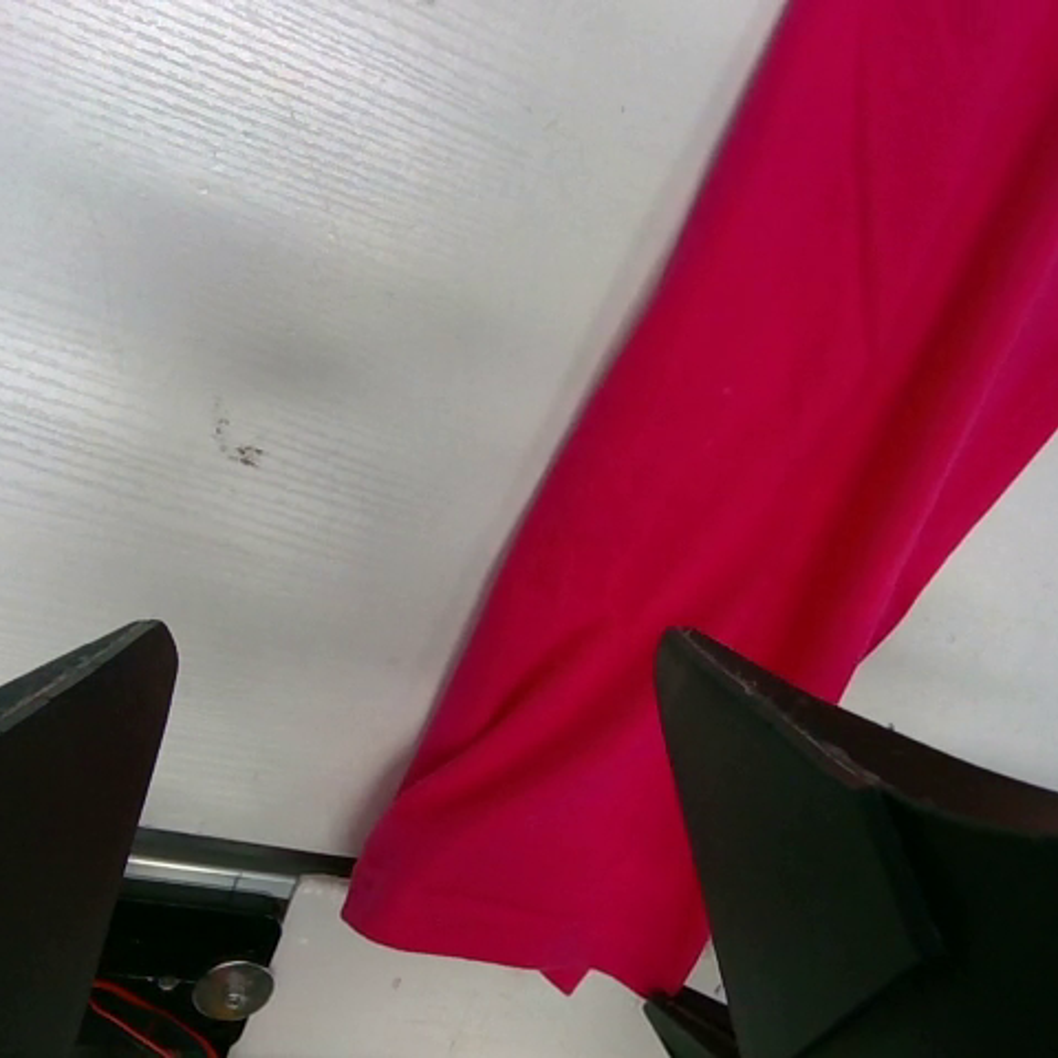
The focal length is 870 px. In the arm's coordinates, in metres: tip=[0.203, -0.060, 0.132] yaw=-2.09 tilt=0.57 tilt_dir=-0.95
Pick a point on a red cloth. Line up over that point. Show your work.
Red cloth: at (918, 258)
Spot straight below the gripper: (323, 458)
Offset right in the picture ~ 0.190 m
Offset up in the picture ~ 0.057 m
Picture right, in the arm's axes = (cos(yaw), sin(yaw)) = (cos(-2.09), sin(-2.09)) = (-0.496, -0.868)
Picture up, in the arm's axes = (-sin(yaw), cos(yaw)) = (0.868, -0.496)
Move = offset right * picture right + offset up * picture up = 0.190 * (-0.496, -0.868) + 0.057 * (0.868, -0.496) = (-0.045, -0.193) m
Target = tip + move = (0.203, -0.060) + (-0.045, -0.193) = (0.158, -0.253) m
Distance to move = sqrt((-0.045)**2 + (-0.193)**2) = 0.198 m
Lined up already (within 0.02 m)? 0.198 >= 0.02, so no
